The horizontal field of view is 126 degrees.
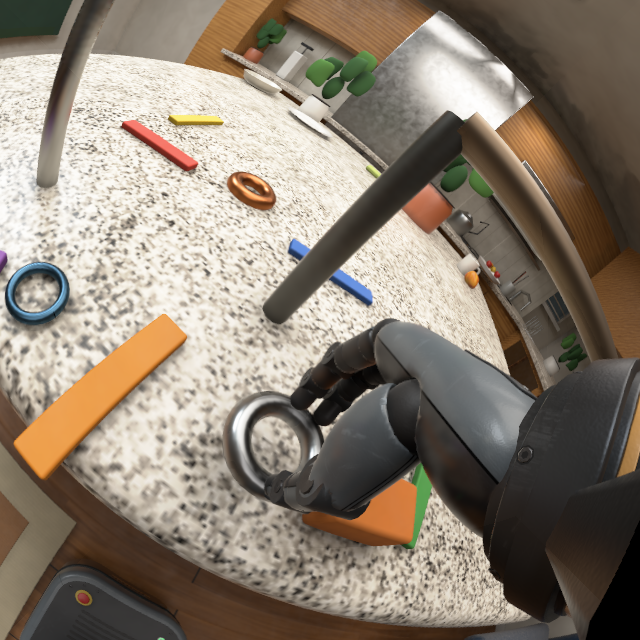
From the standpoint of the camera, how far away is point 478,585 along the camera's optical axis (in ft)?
0.814

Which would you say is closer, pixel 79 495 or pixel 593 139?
pixel 79 495

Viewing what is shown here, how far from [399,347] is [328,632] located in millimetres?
1536

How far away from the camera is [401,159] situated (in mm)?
191

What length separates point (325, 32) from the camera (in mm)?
1759

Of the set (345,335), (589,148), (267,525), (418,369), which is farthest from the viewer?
(589,148)

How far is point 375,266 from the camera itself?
58.5 centimetres

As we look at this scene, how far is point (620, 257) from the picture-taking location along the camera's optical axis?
5.488ft

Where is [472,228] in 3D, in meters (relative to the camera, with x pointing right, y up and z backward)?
(1.599, 0.959, -2.654)

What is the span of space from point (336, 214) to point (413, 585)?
66.7 centimetres

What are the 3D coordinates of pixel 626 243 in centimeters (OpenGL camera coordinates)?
(383.6, 95.7, -207.3)

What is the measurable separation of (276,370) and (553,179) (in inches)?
120.18

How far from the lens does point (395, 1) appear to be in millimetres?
1398

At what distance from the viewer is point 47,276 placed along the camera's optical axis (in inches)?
6.40

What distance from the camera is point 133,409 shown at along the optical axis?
0.553 ft

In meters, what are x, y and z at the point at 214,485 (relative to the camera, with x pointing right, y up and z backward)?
(-0.076, -0.119, -0.175)

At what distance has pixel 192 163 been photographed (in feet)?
1.182

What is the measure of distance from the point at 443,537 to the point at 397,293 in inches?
17.75

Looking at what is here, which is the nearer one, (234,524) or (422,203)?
(234,524)

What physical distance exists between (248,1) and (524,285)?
422.5cm

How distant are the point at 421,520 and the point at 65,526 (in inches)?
41.99

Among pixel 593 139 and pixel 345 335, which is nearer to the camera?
pixel 345 335

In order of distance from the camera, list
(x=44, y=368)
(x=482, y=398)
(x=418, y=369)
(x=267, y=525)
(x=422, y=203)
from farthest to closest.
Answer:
(x=422, y=203)
(x=267, y=525)
(x=44, y=368)
(x=418, y=369)
(x=482, y=398)
